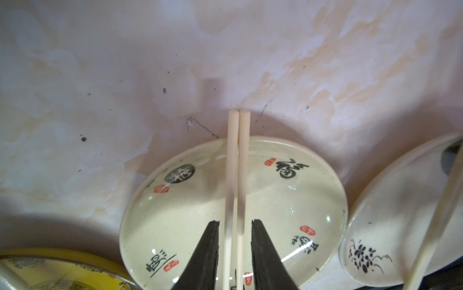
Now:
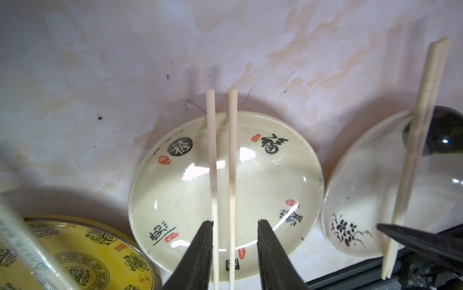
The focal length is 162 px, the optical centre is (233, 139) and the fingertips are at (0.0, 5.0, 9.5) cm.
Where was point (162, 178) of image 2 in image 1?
[159, 207]
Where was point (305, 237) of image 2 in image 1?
[321, 268]
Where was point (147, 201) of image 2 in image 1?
[143, 232]
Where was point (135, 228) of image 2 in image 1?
[129, 262]
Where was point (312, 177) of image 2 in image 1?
[334, 205]
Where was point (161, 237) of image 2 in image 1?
[159, 267]
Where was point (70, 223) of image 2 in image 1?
[53, 259]
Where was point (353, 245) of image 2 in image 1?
[371, 271]
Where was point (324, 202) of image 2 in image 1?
[346, 232]
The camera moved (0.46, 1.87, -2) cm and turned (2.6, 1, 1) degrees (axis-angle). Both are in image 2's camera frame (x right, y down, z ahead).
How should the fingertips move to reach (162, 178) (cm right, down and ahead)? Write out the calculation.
In image 1: (159, 207)
Lens distortion: small
Without the rotation = (159, 207) rotated by (-2.6, -1, -1) degrees = (155, 218)
Shift in y = 218 - 178 = 40 px
Pixels from centre = 218 - 139 = 79 px
Depth = (focal length * move down - pixels from centre * move ahead) / shift = (162 * 1.87 - 79 * (-2)) / 40 = (302.94 - (-158)) / 40 = 460.94 / 40 = 11.5 cm
Right of the camera: about -5.0 cm
Down from the camera: about 2.6 cm
Offset = (right, down, depth) - fingertips = (-5.0, 2.6, 11.5) - (0.0, 5.0, 9.5) = (-5.0, -2.4, 2.0) cm
Between the fingers? no
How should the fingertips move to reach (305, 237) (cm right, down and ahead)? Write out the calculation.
In image 1: (321, 268)
Lens distortion: small
Without the rotation = (321, 268) rotated by (-2.6, -1, -1) degrees = (323, 278)
Shift in y = 278 - 237 = 41 px
Pixels from centre = 278 - 139 = 139 px
Depth = (focal length * move down - pixels from centre * move ahead) / shift = (162 * 1.87 - 139 * (-2)) / 41 = (302.94 - (-278)) / 41 = 580.94 / 41 = 14.2 cm
Right of the camera: about 6.4 cm
Down from the camera: about 8.1 cm
Offset = (right, down, depth) - fingertips = (6.4, 8.1, 14.2) - (0.0, 5.0, 9.5) = (6.4, 3.1, 4.7) cm
Between the fingers? no
